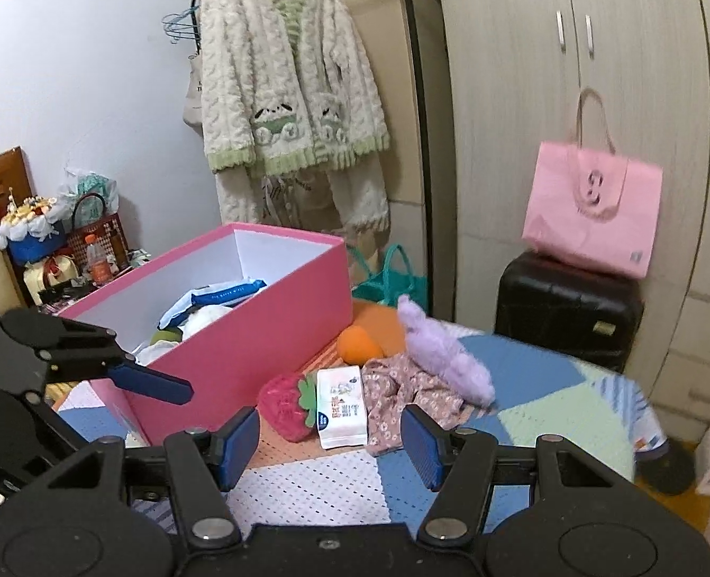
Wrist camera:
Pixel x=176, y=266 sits 0.478 m from the camera.
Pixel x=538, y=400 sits 0.337 m from the camera.
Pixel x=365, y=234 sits 1.300 m from the camera.
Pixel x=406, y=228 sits 1.375 m from the camera.
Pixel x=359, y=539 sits 0.051 m from the camera.
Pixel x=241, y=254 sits 0.559 m from the camera.
